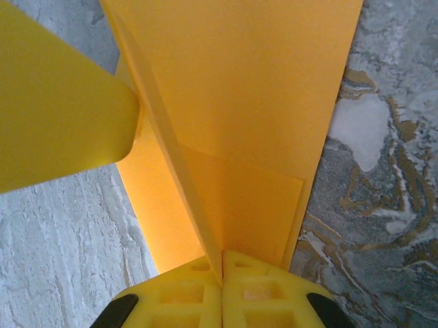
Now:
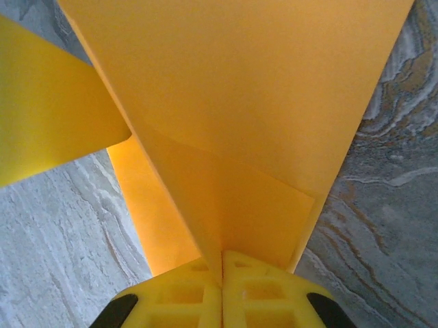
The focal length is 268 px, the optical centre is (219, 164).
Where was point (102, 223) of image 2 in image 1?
[124, 248]
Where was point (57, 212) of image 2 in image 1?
[79, 221]
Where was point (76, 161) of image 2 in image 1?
[111, 177]
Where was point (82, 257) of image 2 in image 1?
[93, 273]
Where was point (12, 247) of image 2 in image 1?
[23, 235]
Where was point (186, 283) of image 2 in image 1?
moved
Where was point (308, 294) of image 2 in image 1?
on the gripper
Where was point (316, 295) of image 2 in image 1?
on the gripper
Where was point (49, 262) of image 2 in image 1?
[57, 264]
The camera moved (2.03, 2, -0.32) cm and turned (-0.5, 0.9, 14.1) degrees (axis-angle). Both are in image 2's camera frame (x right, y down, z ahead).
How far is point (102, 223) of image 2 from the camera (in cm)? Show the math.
Same point in image 1: (124, 248)
Lens distortion: small
Without the rotation = (124, 248) rotated by (0.5, -0.9, -14.1) degrees = (143, 267)
Disparity in y = 267 − 223 = 44 px
Pixels from centre = 267 − 164 = 103 px
Depth = (focal length × move down − pixels from centre × move ahead) / disparity = (268 × 2 − 103 × (-0.32)) / 44 = (536 − (-32.96)) / 44 = 568.96 / 44 = 12.9 cm
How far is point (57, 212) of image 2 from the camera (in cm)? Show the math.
Same point in image 1: (79, 221)
Lens distortion: small
Without the rotation = (79, 221) rotated by (0.5, -0.9, -14.1) degrees = (92, 252)
Disparity in y = 252 − 212 = 40 px
Pixels from centre = 252 − 164 = 88 px
Depth = (focal length × move down − pixels from centre × move ahead) / disparity = (268 × 2 − 88 × (-0.32)) / 40 = (536 − (-28.16)) / 40 = 564.16 / 40 = 14.1 cm
